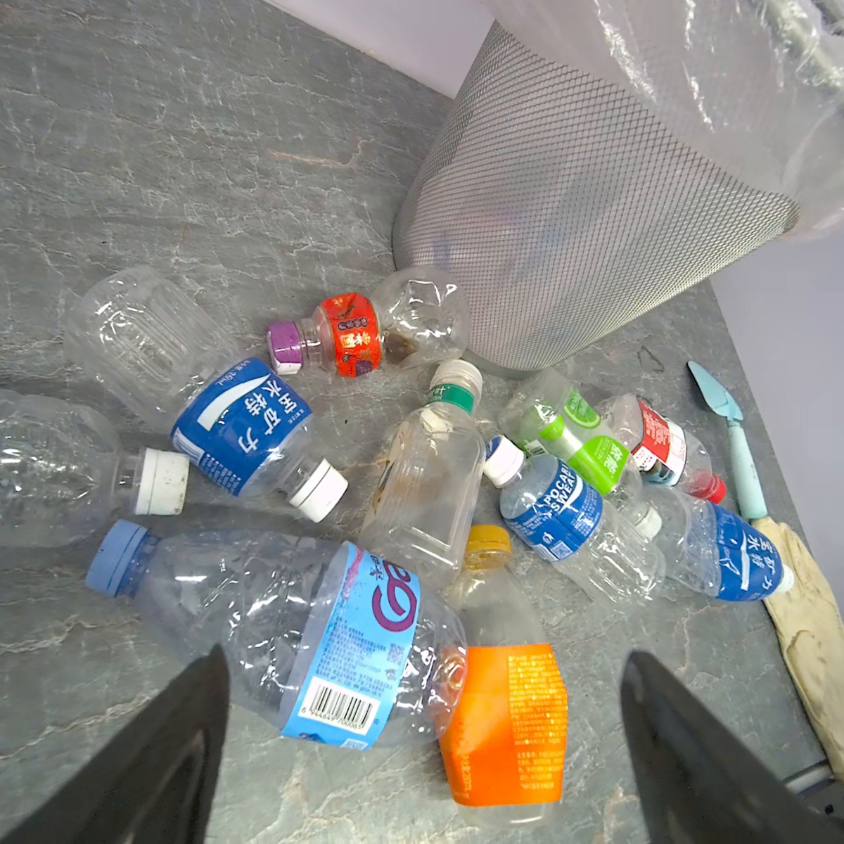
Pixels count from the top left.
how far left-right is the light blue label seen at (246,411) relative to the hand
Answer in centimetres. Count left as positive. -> +8.5
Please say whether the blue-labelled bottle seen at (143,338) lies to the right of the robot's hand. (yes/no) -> No.
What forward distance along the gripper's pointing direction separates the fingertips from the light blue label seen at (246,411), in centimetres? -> 16.6
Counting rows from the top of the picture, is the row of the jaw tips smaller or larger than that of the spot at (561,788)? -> Smaller.
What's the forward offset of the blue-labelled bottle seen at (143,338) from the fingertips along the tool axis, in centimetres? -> 17.4
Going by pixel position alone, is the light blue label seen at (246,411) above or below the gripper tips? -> Above.
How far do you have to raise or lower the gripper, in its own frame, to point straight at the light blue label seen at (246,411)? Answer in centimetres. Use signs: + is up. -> -2.3
